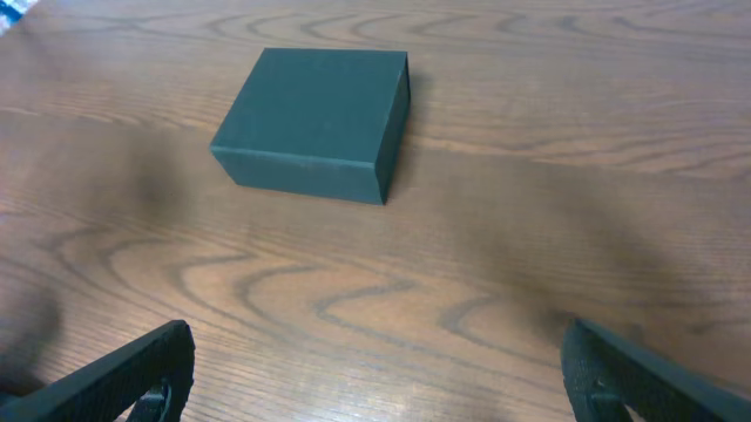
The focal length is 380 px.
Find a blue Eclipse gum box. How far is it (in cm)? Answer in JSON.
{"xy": [309, 136], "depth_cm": 42.5}
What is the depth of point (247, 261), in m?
0.456
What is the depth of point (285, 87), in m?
0.472
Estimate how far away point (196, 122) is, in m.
0.593
